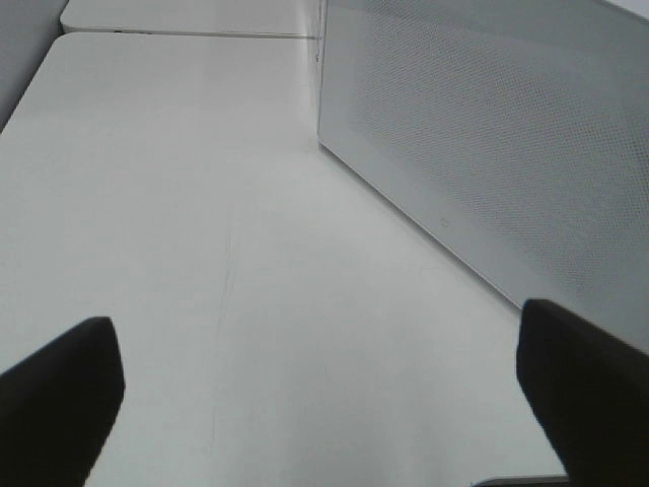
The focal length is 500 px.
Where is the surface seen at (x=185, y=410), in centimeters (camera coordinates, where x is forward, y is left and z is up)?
(35.6, 9.7, -13.3)

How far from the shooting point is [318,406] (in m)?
0.36

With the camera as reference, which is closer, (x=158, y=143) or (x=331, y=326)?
(x=331, y=326)

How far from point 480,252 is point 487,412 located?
12.6cm

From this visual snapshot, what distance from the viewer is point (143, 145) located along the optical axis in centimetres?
53.8

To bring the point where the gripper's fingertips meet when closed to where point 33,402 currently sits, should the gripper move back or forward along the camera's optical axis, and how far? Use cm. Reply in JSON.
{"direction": "back", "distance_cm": 3.4}

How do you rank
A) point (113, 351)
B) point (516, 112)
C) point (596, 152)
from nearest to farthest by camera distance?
point (113, 351)
point (596, 152)
point (516, 112)

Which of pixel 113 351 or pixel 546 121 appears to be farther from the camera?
pixel 546 121

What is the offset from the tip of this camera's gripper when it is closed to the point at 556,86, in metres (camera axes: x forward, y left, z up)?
(0.183, -0.141, 0.113)

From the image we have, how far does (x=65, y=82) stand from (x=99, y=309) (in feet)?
1.11

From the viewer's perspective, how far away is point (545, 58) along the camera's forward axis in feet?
0.99

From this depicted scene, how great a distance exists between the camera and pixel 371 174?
49.2 cm

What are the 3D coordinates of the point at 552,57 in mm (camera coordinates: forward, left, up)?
(298, -135, 97)

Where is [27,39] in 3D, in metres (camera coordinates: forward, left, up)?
(0.622, 0.363, 0.224)

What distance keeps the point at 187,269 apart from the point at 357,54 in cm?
23.6

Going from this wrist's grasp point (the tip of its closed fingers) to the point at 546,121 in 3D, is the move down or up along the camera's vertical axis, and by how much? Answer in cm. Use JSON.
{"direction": "up", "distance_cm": 9.5}

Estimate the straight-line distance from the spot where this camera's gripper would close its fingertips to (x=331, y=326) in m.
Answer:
0.29

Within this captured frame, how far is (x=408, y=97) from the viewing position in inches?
15.92

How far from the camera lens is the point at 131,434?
0.34 m

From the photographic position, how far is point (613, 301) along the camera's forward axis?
338 mm

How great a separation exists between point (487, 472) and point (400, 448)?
0.06m

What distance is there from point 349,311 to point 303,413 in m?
0.09

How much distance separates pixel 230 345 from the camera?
1.278 feet

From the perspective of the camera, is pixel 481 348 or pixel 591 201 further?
pixel 481 348

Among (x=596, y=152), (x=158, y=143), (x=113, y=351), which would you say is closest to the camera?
(x=113, y=351)

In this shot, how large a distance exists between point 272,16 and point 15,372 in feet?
2.35

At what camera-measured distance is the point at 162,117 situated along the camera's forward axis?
570 mm
